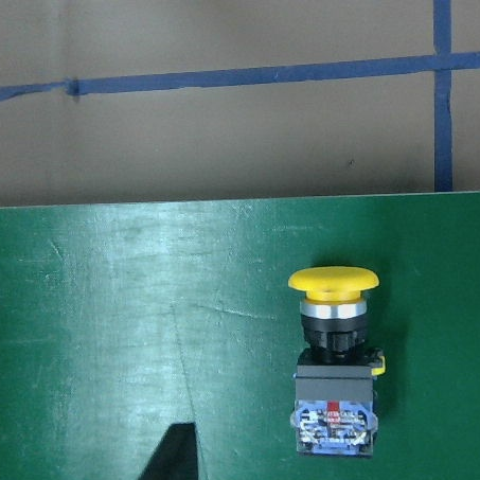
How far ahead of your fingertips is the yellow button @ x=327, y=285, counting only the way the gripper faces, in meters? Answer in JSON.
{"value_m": 0.055}
